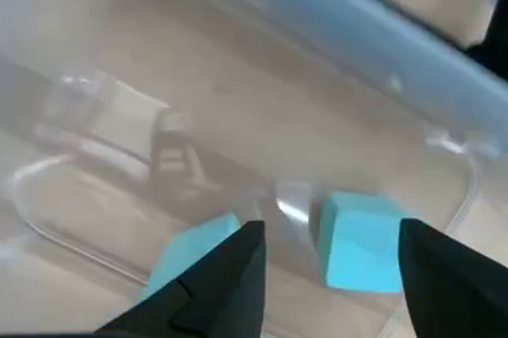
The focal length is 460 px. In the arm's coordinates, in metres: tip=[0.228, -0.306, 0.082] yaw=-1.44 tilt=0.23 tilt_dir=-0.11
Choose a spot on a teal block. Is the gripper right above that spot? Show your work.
Teal block: pixel (362, 217)
Where the gripper would land: (307, 175)
Error right in the image ~ 0.017 m
Error up in the image ~ -0.009 m
Image right, in the arm's axes = (cos(yaw), sin(yaw)) = (cos(-1.44), sin(-1.44)) = (0.130, -0.991)
Image up, in the arm's axes = (-sin(yaw), cos(yaw)) = (0.991, 0.130)
Move = error right * image right + error up * image up = 0.017 * (0.130, -0.991) + (-0.009) * (0.991, 0.130) = (-0.007, -0.018) m
Goal = tip + move = (0.228, -0.306) + (-0.007, -0.018) = (0.221, -0.324) m
Length of the move = sqrt((-0.007)**2 + (-0.018)**2) = 0.019 m
Lined up (within 0.02 m)? 0.019 < 0.02, so yes
